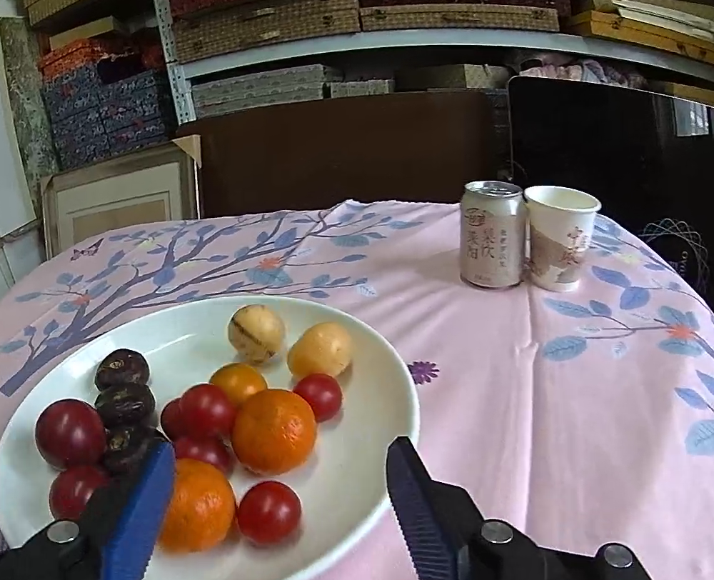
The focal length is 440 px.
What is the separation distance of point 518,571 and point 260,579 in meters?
0.137

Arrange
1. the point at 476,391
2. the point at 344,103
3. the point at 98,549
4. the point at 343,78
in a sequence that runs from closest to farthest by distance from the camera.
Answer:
the point at 98,549
the point at 476,391
the point at 344,103
the point at 343,78

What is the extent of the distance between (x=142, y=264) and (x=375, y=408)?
0.411 m

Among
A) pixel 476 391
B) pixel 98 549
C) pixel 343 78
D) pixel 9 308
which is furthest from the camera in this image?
pixel 343 78

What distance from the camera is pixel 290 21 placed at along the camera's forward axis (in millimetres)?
1019

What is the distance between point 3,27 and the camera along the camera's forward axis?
972 mm

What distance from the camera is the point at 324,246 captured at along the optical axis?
1.677 ft

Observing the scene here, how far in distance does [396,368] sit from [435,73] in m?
1.114

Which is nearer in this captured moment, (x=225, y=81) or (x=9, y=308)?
(x=9, y=308)

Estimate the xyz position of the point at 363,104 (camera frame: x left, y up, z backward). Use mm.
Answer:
(-32, 493, -1102)

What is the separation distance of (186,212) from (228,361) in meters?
1.015

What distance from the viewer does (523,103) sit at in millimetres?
957

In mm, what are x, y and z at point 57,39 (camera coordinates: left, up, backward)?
(1039, 980, -1154)

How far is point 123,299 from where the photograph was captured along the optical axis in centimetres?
43.4

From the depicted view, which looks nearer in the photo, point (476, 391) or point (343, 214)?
point (476, 391)

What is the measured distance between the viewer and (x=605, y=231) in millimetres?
492

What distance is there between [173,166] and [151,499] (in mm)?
1266

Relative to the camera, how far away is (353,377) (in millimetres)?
274

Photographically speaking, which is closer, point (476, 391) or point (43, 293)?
point (476, 391)

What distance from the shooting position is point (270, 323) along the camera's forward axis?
29.7 centimetres

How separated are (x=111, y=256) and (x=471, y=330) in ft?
1.661

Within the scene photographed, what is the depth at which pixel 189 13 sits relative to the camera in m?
0.971

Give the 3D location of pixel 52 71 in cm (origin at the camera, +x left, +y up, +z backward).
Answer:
(107.8, 86.9, -120.4)
